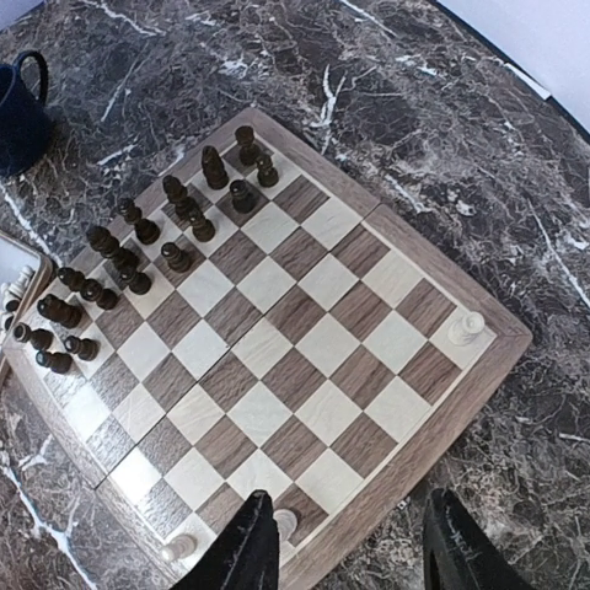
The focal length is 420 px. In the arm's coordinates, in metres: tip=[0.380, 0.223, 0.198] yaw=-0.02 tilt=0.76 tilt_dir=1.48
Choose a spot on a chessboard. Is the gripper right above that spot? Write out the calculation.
Chessboard: at (294, 368)
Going straight down, the gripper lands at: (335, 460)
Offset right in the picture ≈ -0.026 m
Offset up in the picture ≈ 0.057 m
Picture right, in the arm's axes = (cos(yaw), sin(yaw)) = (cos(-0.02), sin(-0.02)) = (1.000, -0.020)
Picture up, in the arm's axes = (-sin(yaw), cos(yaw)) = (0.020, 1.000)
Move = offset right · picture right + offset up · picture up = -0.026 · (1.000, -0.020) + 0.057 · (0.020, 1.000) = (-0.025, 0.058) m
Target = tip + move = (0.380, 0.223) + (-0.025, 0.058) = (0.355, 0.281) m
Distance to move = √((-0.025)² + 0.058²) = 0.063 m
Lined up (within 0.02 m)? 0.063 ≥ 0.02, so no
